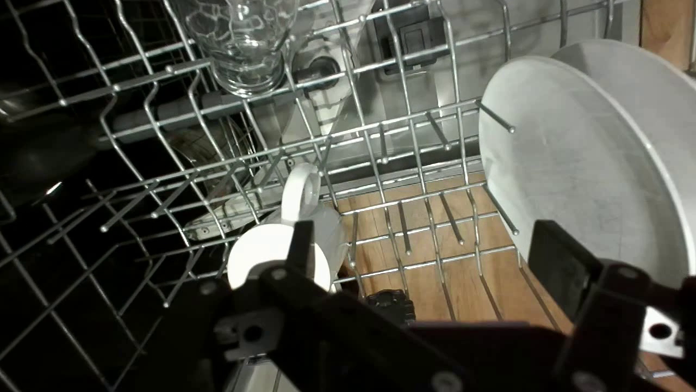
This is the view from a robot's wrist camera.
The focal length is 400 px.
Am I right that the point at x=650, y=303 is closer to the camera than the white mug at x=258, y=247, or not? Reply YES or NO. YES.
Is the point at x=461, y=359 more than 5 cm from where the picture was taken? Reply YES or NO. YES.
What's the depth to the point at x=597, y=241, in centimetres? Somewhere near 25.9 cm.
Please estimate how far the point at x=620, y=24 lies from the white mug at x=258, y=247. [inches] They're about 27.3 in apart.
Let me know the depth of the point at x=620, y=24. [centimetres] The depth is 64.8 cm.
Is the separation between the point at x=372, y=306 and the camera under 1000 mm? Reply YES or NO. YES.
